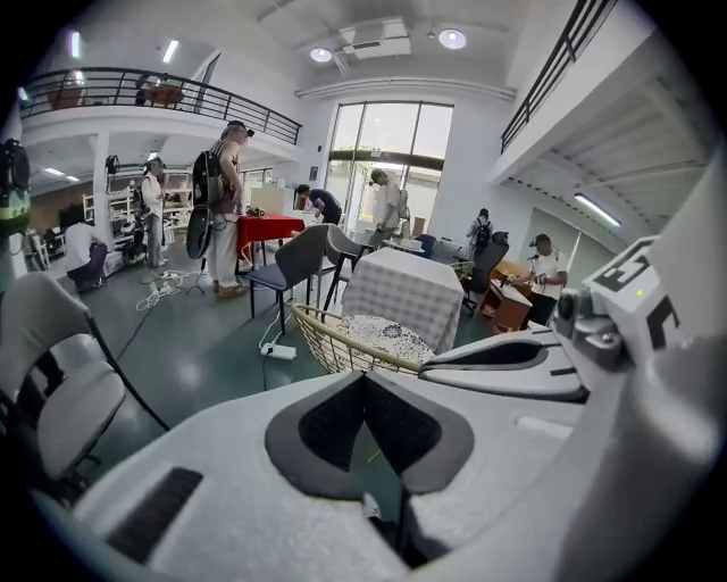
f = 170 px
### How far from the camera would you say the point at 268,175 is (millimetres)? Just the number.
4870

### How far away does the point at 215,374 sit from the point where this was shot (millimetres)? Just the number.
746

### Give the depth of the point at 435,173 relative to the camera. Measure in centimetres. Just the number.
383.1

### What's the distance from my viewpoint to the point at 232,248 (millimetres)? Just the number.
1306

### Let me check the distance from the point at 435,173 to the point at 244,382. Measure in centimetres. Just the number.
530.8

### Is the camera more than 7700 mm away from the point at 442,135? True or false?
False

